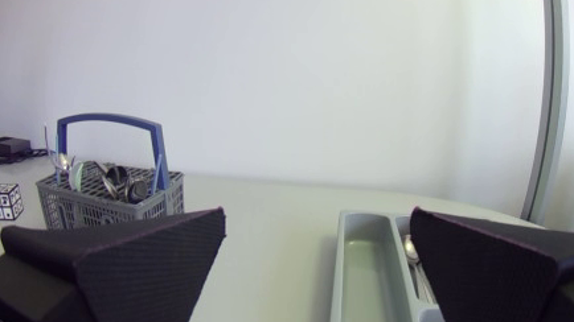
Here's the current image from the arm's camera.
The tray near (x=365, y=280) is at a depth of 40 centimetres.
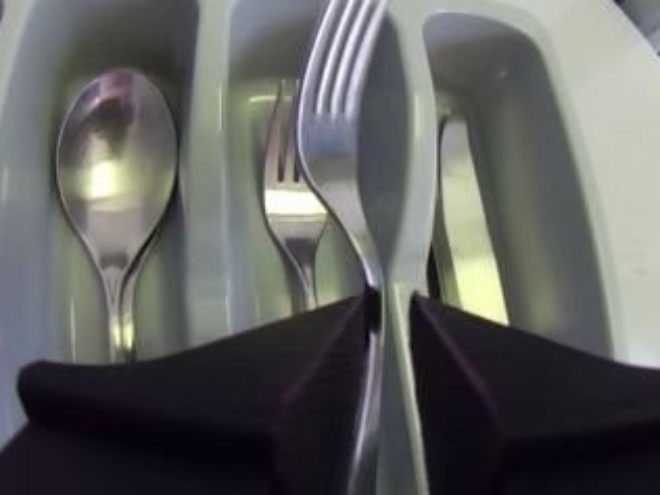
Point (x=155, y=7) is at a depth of 13 centimetres.
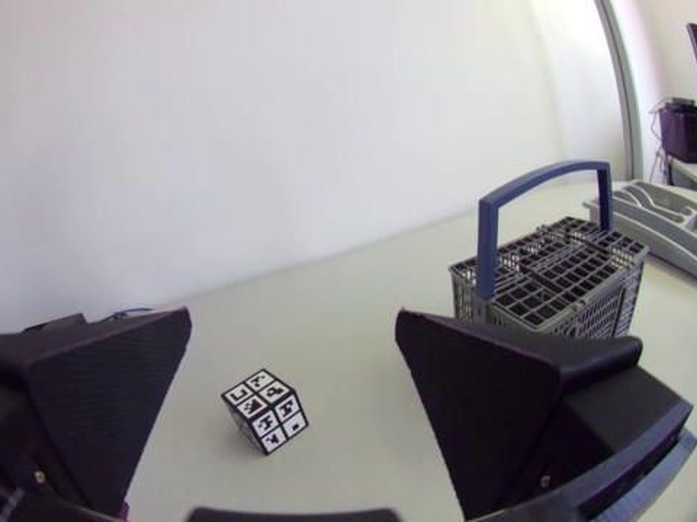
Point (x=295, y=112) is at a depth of 66 centimetres.
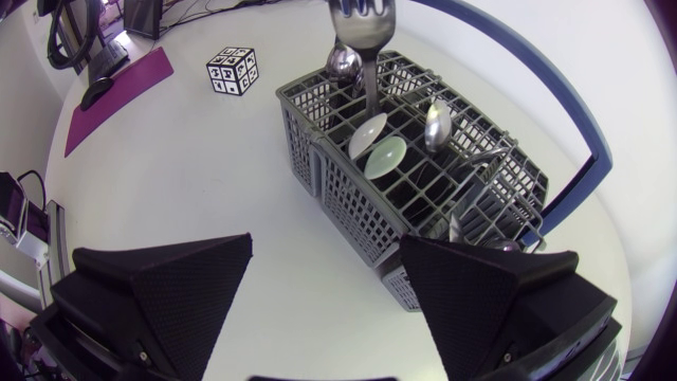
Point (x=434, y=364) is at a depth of 17 centimetres.
